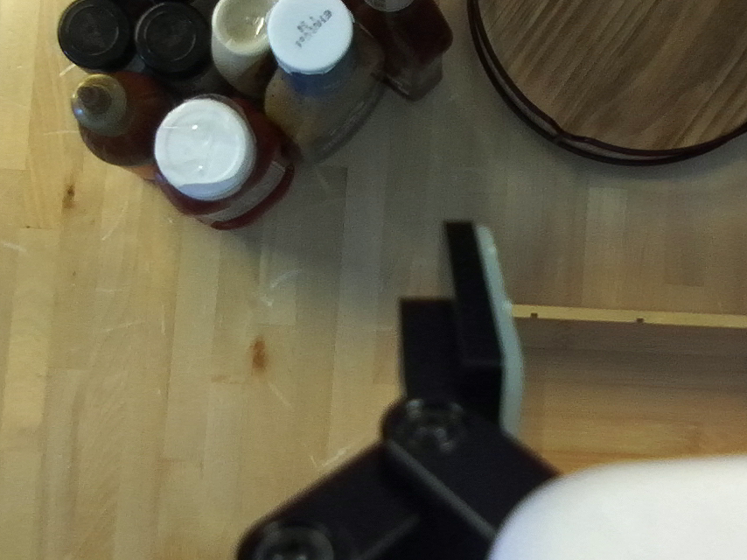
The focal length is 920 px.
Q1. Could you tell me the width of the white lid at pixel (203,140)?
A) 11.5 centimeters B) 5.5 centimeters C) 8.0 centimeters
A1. B) 5.5 centimeters

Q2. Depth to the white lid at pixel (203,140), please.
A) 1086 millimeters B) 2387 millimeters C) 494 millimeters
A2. C) 494 millimeters

